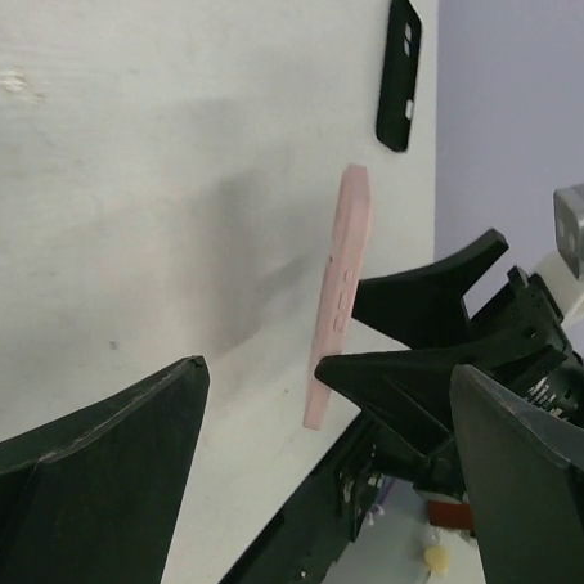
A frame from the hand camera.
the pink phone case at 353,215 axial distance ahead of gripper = 103mm
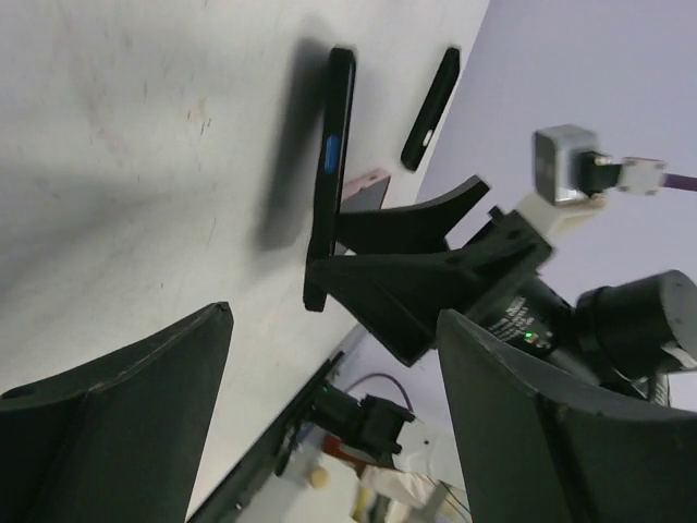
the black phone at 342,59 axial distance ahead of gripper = 148mm
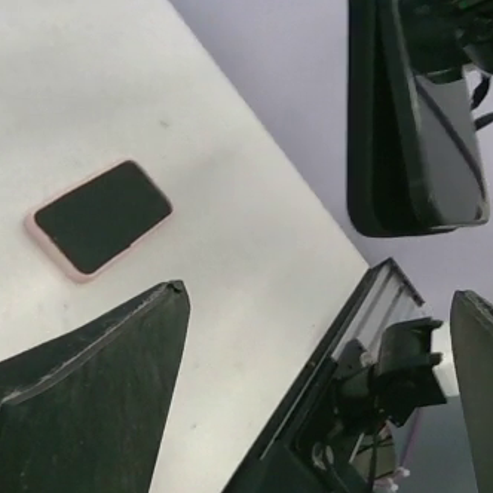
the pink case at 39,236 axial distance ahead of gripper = 216mm
